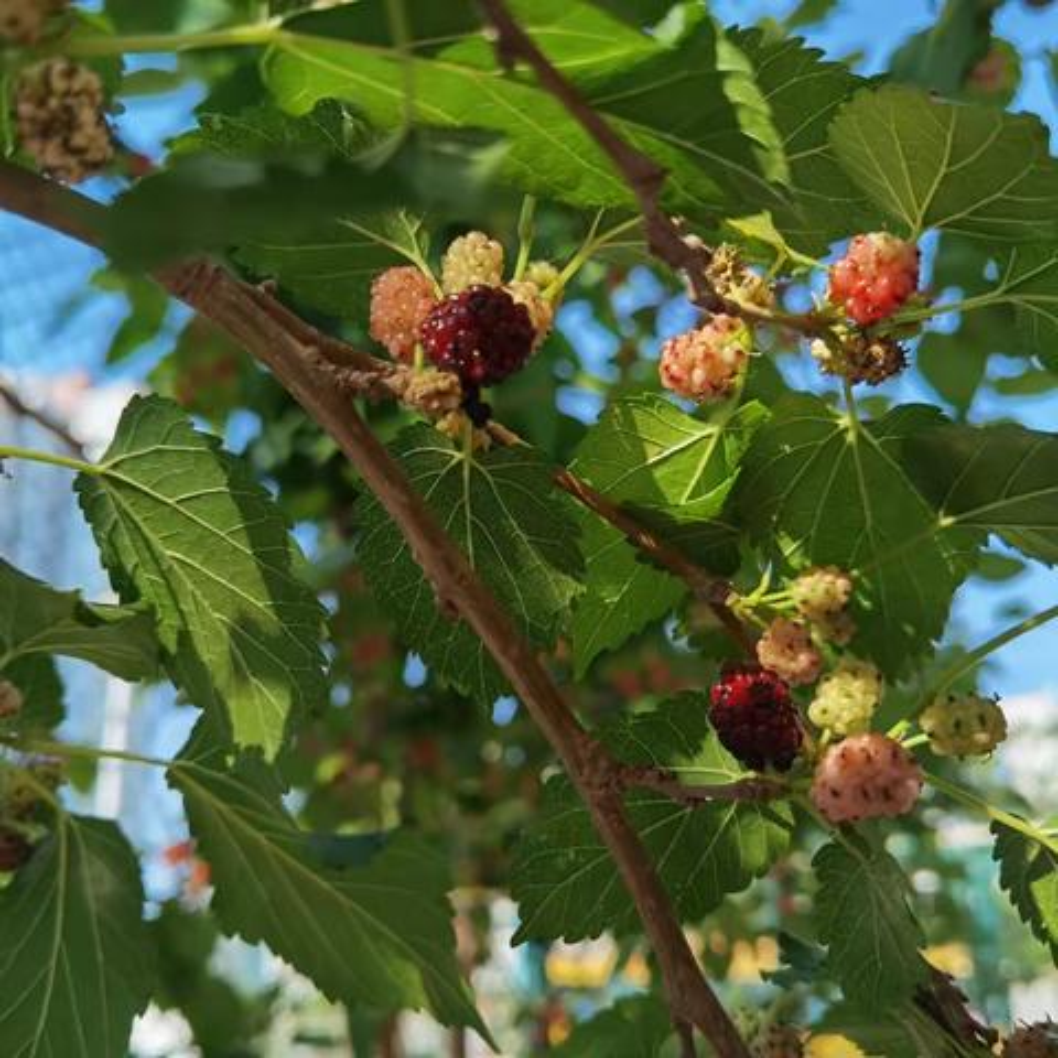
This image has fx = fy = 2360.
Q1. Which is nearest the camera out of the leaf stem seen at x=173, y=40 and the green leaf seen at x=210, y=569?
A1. leaf stem

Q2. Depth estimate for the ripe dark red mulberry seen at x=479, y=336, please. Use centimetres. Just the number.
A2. 33

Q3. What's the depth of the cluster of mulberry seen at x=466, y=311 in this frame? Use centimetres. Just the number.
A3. 33

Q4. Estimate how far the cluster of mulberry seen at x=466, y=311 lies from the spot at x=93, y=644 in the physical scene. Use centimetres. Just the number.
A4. 9

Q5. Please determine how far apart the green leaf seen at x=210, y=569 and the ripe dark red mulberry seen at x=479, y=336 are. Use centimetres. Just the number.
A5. 7

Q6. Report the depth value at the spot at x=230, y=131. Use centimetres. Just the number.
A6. 36

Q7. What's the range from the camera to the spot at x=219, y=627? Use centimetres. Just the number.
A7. 38

